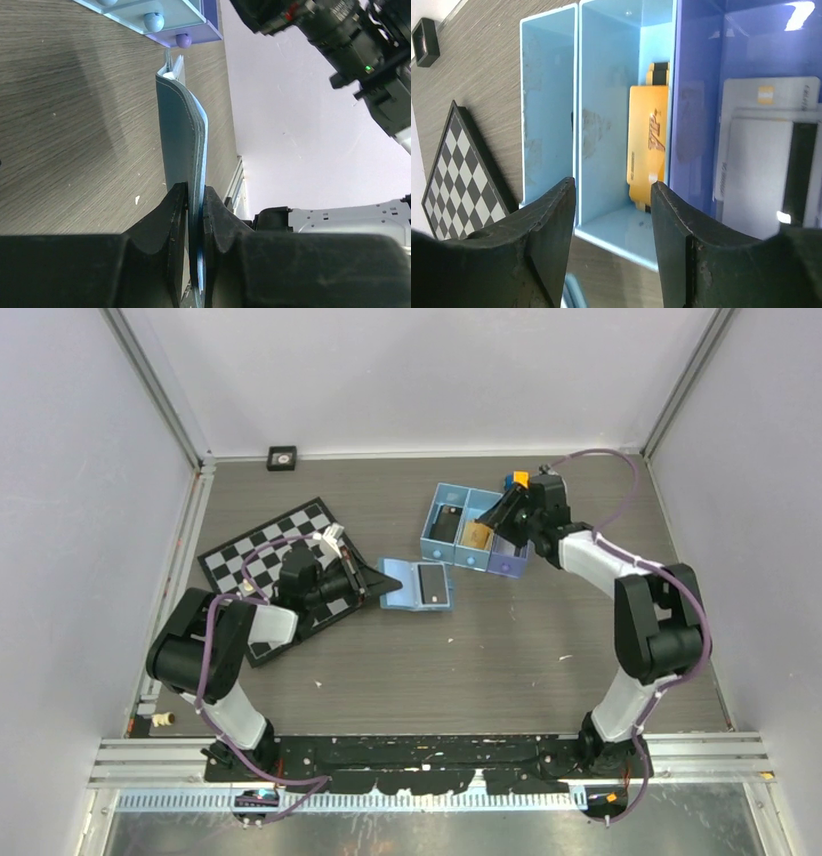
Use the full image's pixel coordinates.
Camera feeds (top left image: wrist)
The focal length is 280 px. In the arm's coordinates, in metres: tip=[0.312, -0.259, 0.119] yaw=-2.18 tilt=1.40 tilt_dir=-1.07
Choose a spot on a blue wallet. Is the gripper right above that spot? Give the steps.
Blue wallet: pixel (184, 141)
Where the gripper would land: (43, 193)
Error right in the picture ≈ -0.016 m, ignoring height (the point only appears right of the landing spot because of the viewpoint)
Error up in the picture ≈ 0.022 m
Picture right, in the arm's axes = (cos(yaw), sin(yaw)) = (cos(-2.18), sin(-2.18)) = (-0.572, -0.820)
Picture up, in the arm's axes = (-sin(yaw), cos(yaw)) = (0.820, -0.572)
Move = error right * picture right + error up * picture up = -0.016 * (-0.572, -0.820) + 0.022 * (0.820, -0.572) = (0.027, 0.001) m
New position = tip + move = (0.312, -0.259) + (0.027, 0.001) = (0.339, -0.258) m
Length of the move = sqrt(0.027^2 + 0.001^2) = 0.027 m
Lined up (within 0.02 m)? 0.027 >= 0.02, so no
